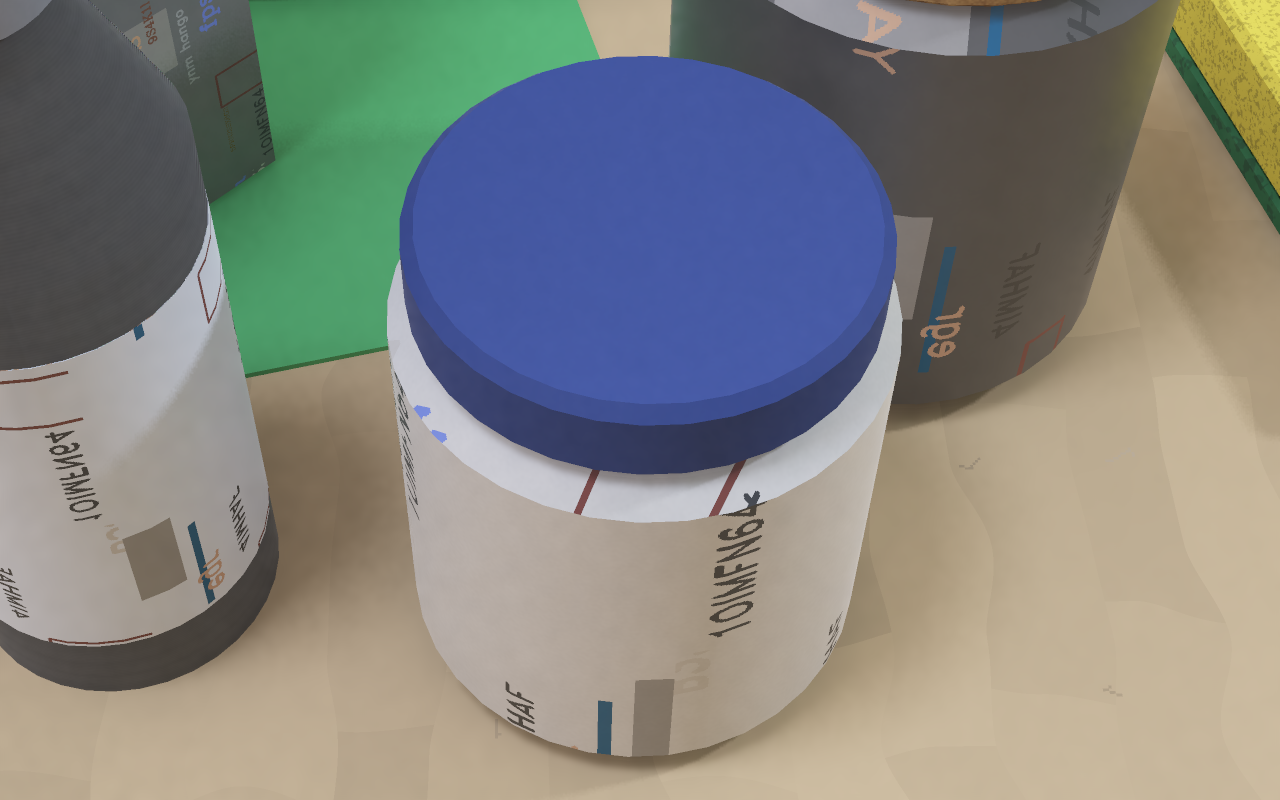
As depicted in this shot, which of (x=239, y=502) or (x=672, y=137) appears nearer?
(x=672, y=137)

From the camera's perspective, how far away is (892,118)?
1.031 feet

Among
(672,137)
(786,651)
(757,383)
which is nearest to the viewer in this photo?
(757,383)

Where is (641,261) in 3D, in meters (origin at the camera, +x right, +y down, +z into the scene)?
(0.000, -0.019, 0.275)

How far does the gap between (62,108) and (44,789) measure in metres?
0.127

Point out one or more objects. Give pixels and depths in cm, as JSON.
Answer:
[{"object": "jar", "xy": [641, 397], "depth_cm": 26.1}]

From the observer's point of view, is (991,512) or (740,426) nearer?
(740,426)

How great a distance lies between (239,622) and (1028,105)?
0.517ft

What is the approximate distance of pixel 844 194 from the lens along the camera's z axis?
28.4cm

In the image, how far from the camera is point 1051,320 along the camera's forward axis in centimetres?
36.9

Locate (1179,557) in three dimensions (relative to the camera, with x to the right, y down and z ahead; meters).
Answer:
(0.098, 0.028, 0.360)

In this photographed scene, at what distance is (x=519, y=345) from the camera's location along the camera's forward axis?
265 millimetres

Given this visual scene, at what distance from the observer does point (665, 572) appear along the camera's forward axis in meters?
0.283

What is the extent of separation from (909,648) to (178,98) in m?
0.156

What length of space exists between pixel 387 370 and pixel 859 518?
0.113 meters

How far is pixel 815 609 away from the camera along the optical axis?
1.028 feet

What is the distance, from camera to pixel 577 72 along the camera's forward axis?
11.73 inches

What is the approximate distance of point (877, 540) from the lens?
36.1 centimetres
